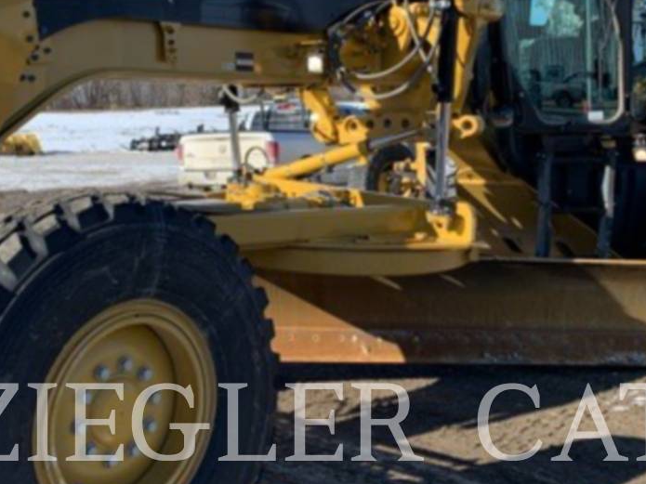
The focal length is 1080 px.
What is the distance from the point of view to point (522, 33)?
654 cm

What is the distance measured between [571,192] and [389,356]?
2030 millimetres

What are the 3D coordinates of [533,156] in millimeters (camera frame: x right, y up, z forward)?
(1333, 543, 6858)

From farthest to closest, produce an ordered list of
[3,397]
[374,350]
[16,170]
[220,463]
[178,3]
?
[16,170], [374,350], [178,3], [220,463], [3,397]

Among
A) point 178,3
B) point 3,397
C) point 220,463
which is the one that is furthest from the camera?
point 178,3

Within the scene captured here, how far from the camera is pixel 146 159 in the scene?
34.5m

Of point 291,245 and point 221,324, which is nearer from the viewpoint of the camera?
point 221,324

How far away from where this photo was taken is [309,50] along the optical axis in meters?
5.04

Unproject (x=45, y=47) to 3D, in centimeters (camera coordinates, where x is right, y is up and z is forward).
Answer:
(-98, 69, 376)

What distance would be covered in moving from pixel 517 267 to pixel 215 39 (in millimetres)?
2238

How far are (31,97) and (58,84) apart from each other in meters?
0.15

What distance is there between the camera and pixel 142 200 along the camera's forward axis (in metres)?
3.34

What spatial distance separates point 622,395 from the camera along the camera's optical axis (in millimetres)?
5623

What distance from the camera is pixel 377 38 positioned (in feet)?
17.4

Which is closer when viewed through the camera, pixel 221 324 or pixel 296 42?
pixel 221 324

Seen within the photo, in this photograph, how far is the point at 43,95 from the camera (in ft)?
12.5

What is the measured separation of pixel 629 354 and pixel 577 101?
1641mm

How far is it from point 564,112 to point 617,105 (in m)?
0.33

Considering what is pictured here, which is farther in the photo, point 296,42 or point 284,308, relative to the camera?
point 284,308

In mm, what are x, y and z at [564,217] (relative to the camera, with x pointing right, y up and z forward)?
(1604, 164, 7242)

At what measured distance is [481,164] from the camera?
692 cm

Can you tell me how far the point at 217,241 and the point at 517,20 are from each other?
367cm

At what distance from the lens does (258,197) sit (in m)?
5.25
